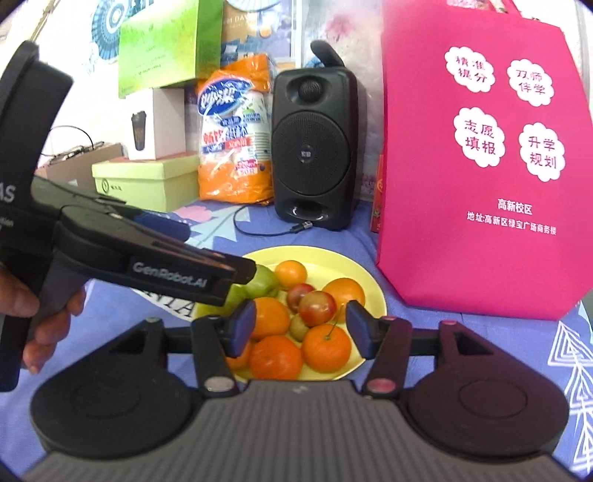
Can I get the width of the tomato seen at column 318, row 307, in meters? Approx. 0.031 meters.
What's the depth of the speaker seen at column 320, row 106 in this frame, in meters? Approx. 0.336 meters.
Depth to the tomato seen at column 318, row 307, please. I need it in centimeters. Approx. 21.9 centimeters.
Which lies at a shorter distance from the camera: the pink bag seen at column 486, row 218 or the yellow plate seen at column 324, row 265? The pink bag.
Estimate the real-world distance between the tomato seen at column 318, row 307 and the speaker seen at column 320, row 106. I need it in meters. Approx. 0.258 meters.
